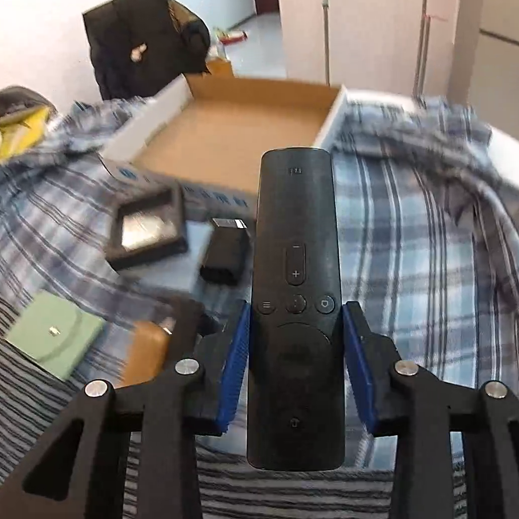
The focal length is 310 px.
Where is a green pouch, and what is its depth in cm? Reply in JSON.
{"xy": [52, 330], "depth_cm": 19.6}
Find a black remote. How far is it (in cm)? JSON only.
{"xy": [294, 430], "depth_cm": 9.0}
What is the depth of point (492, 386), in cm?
6.1
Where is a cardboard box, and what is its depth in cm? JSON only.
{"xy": [205, 133], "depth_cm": 36.3}
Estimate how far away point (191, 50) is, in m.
1.270
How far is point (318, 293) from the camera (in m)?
0.116
